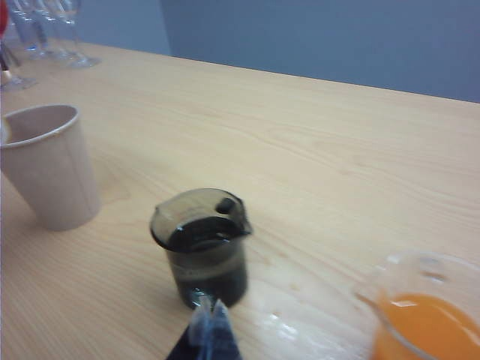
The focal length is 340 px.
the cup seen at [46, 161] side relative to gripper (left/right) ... left
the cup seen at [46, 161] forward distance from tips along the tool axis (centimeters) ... 16
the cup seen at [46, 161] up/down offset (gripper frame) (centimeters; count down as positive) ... 4
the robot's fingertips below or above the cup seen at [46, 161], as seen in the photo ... below
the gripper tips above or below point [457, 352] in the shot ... above
